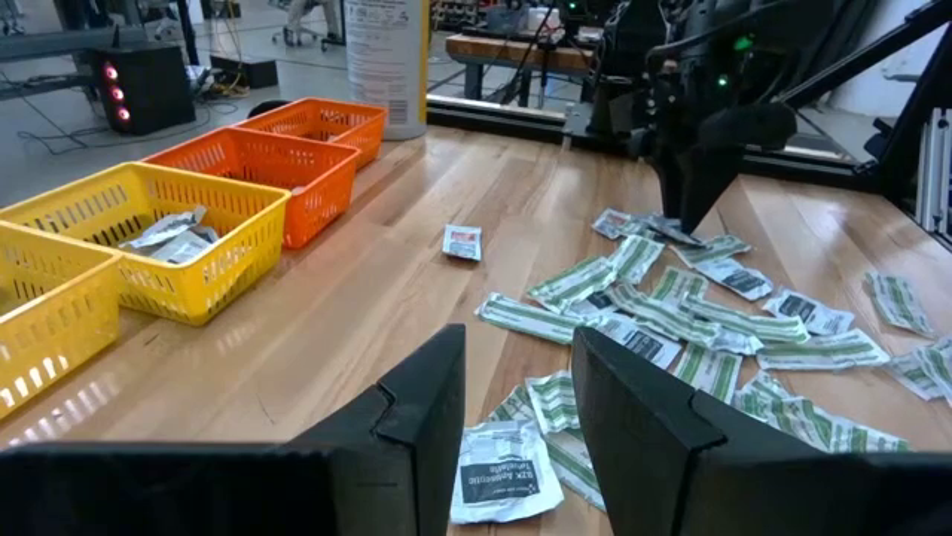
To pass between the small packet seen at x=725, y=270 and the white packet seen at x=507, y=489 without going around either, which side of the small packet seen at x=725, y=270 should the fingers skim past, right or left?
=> left
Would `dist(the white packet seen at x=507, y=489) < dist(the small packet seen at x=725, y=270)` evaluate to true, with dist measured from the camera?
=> yes
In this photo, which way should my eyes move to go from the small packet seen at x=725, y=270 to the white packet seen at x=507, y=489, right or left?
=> left
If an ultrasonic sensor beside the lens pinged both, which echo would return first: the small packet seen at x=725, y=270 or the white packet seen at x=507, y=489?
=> the white packet
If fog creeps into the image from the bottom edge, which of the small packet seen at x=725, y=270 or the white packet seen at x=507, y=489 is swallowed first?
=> the white packet
